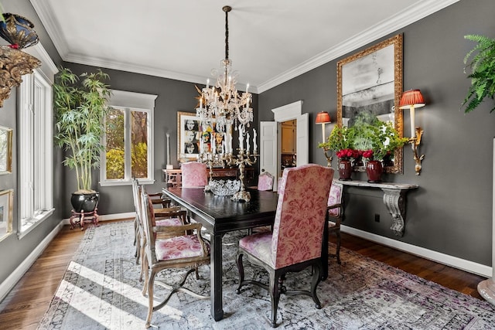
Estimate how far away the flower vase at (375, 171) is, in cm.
335.9
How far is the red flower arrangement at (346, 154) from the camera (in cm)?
369.0
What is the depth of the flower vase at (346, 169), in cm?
379.7
